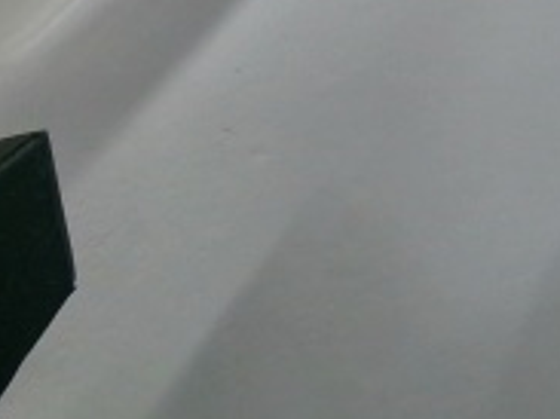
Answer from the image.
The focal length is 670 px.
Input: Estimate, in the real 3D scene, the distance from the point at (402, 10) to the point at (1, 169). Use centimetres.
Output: 9.3
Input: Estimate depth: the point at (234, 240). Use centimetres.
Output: 13.4
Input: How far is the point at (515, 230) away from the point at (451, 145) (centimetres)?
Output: 2.1
